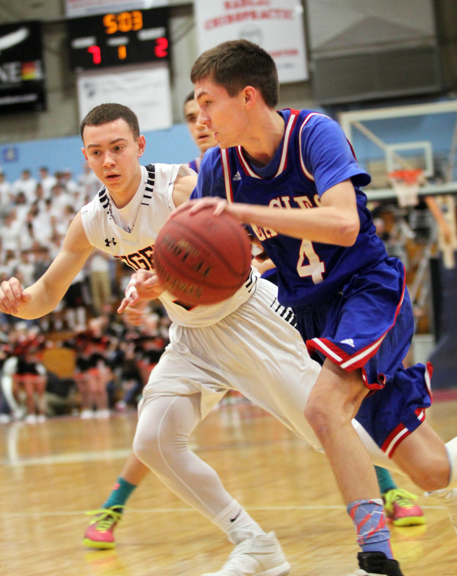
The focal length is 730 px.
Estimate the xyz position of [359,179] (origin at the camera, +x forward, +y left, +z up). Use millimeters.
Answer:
(2607, -466, 387)

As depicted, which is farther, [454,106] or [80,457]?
[454,106]

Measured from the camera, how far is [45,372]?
14.1m

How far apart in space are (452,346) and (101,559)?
11.5m

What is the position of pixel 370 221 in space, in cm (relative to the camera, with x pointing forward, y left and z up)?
(291, -56, 26)

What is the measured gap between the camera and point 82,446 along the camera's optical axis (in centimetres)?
866

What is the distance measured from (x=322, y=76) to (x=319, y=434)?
570 inches

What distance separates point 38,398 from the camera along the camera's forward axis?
1415cm

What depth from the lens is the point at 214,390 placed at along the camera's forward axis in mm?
3455

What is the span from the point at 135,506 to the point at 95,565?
57.1 inches

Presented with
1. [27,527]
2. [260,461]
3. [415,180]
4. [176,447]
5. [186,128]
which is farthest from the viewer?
[186,128]

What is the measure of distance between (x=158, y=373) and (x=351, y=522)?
139cm

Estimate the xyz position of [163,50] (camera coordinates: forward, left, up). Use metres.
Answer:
(17.08, 1.50, 5.54)

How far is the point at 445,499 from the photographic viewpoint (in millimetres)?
2859

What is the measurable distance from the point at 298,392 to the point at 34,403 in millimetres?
11626

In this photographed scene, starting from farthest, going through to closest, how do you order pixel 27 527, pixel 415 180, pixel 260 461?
pixel 415 180, pixel 260 461, pixel 27 527

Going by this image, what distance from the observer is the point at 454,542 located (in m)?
3.33

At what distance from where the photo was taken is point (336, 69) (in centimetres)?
1588

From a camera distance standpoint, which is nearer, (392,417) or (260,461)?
(392,417)

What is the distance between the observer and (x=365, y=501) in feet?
7.93

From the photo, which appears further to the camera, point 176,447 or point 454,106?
point 454,106

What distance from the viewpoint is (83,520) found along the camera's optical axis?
14.9 feet

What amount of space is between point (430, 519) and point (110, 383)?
1056 cm
